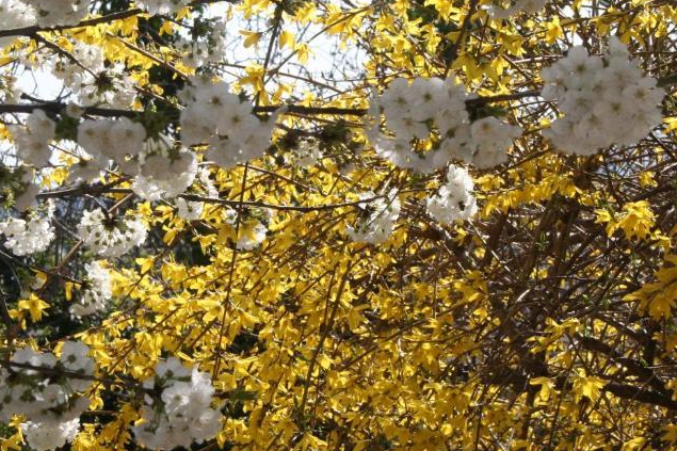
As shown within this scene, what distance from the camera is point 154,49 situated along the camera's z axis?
13.5ft

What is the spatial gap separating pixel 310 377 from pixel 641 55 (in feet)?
4.56

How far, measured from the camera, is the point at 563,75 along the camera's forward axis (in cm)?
204

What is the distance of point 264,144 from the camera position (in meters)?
2.11

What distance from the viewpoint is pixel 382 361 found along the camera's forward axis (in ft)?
12.5

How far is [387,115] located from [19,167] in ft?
2.37

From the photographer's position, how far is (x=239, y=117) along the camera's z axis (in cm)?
209

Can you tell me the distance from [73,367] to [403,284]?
236 centimetres

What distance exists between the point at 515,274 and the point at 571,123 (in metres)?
2.02

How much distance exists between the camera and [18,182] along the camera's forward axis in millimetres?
2259

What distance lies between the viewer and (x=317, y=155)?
3.25 meters

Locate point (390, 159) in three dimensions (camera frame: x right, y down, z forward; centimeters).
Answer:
(10, -13, 234)

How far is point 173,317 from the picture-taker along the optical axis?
3.88 m

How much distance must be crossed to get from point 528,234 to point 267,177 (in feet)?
3.19

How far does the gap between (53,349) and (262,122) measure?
1766mm

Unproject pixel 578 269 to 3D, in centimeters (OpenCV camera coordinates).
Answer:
(79, 14, 393)

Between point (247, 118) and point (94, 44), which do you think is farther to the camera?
point (94, 44)

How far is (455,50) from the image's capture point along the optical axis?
226 cm

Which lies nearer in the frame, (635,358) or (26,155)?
(26,155)

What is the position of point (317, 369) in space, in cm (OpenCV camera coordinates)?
(-7, 46, 379)

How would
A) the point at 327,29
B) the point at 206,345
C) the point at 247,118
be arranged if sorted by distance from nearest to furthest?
the point at 247,118 → the point at 327,29 → the point at 206,345

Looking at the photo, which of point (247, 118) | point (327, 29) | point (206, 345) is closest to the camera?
point (247, 118)
